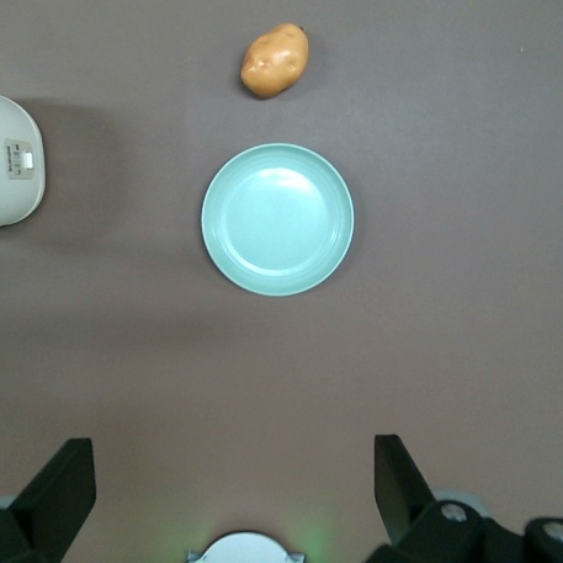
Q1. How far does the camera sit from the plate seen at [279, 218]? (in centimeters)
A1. approx. 63.3cm

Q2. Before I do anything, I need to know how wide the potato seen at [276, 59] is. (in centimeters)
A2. approx. 9.3cm

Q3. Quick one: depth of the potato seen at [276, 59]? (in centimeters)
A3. approx. 55.5cm

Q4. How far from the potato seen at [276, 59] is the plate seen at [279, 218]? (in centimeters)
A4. approx. 19.5cm

